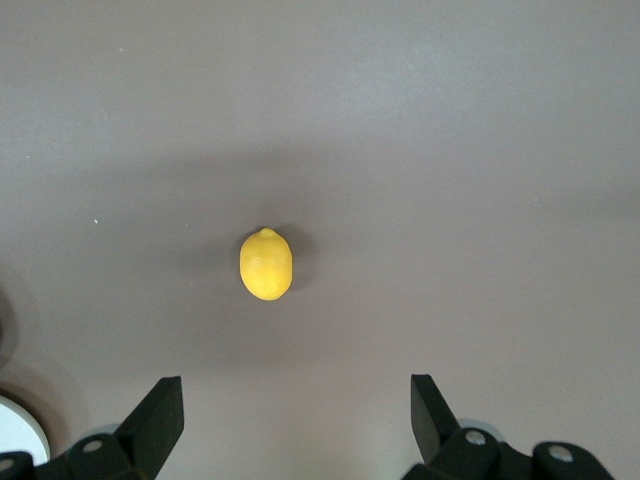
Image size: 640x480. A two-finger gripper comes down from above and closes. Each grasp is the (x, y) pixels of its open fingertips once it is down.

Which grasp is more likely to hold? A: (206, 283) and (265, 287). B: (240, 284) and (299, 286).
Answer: B

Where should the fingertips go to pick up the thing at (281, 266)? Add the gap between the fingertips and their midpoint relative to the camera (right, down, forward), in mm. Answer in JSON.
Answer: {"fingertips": [[234, 262], [300, 263]], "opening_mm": 82, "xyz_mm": [-69, 27, 482]}

